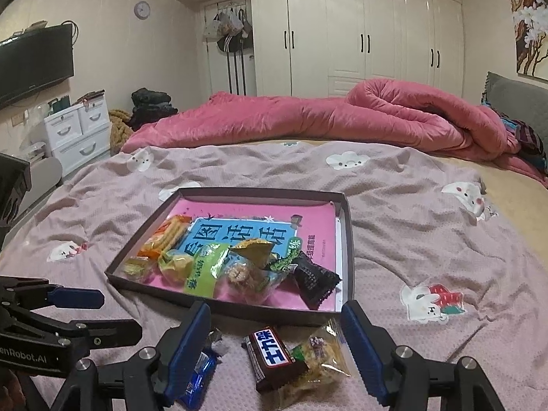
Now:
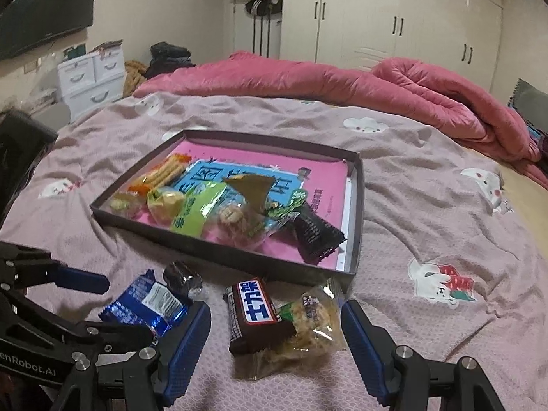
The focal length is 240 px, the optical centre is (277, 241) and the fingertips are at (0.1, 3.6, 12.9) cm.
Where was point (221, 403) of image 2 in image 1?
out of view
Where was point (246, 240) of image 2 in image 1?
[255, 295]
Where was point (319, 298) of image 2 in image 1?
[324, 337]
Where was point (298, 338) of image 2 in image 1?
[310, 373]
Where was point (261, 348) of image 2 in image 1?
[282, 385]
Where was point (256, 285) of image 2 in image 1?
[270, 333]
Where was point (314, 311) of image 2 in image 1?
[321, 349]
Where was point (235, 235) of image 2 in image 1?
[244, 291]
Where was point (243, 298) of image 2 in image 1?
[261, 346]
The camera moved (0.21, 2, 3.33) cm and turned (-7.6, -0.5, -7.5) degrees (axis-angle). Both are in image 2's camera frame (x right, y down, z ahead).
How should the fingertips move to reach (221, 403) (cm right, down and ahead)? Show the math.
Match in image 1: out of view, so can't triangulate
Depth ≈ 13.0 cm
Right of the camera ≈ -3.8 cm
Down from the camera ≈ 10.7 cm
From the fingertips = (right, down, depth) - fingertips = (-3.8, 10.7, 13.0) - (0.1, 3.6, 12.9) = (-3.9, 7.1, 0.1) cm
Would closing now pinch that exact spot? no
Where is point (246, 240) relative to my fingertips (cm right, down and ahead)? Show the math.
Match in image 1: (255, 295)
Lens distortion: too large to triangulate
Depth ≈ 21.0 cm
Right of the camera = (x - centre x) × depth / focal length = (246 - 277) × 21.0 / 240 = -2.7 cm
Down from the camera = (y - centre y) × depth / focal length = (240 - 241) × 21.0 / 240 = -0.1 cm
From the fingertips = (right, down, depth) - fingertips = (-2.7, -0.1, 21.0) - (0.1, 3.6, 12.9) = (-2.8, -3.7, 8.1) cm
Would closing now pinch that exact spot? no
